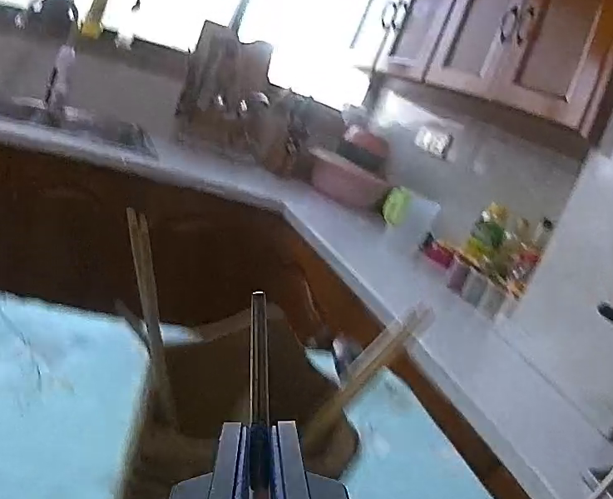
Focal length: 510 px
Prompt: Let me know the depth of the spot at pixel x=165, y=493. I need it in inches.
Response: 11.8 in

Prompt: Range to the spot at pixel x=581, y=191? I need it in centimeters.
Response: 94.2 cm

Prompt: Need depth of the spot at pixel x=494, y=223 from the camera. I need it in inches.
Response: 53.0 in

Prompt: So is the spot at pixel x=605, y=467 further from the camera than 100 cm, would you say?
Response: no

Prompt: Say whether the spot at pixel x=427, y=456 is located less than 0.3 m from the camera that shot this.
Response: no

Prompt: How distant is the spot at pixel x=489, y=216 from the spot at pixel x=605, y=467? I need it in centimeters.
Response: 83.0 cm

